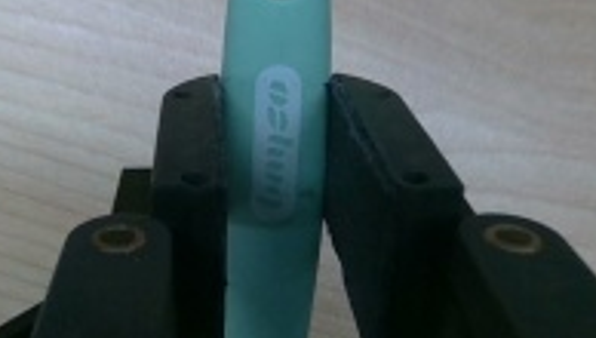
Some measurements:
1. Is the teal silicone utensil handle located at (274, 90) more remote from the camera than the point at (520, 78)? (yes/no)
no
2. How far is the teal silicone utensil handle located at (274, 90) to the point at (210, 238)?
31 mm
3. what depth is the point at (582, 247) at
184 mm
